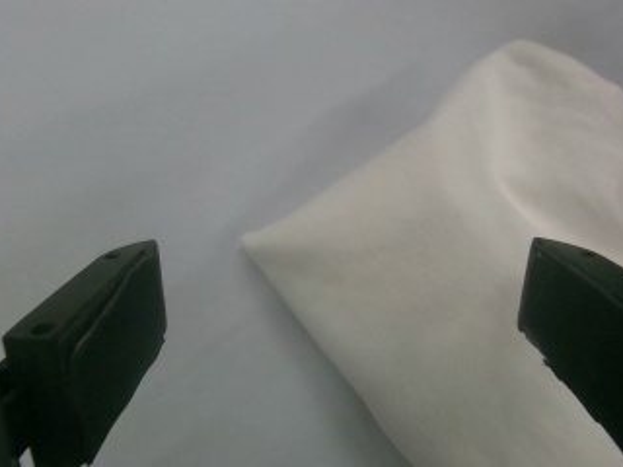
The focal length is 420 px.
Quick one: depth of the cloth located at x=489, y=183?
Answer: 13.9 centimetres.
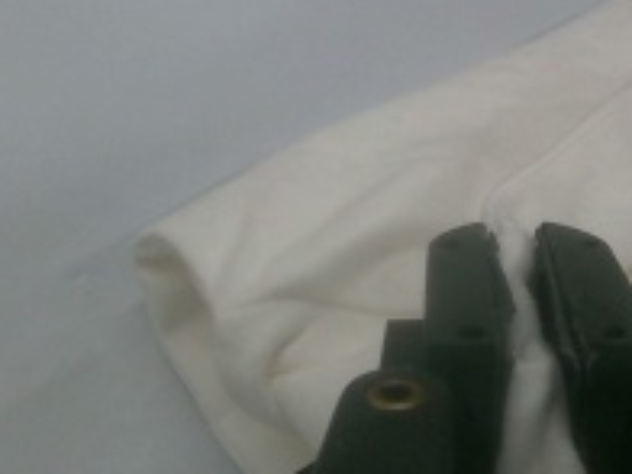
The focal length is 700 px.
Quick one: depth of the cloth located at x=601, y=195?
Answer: 15.0 centimetres.
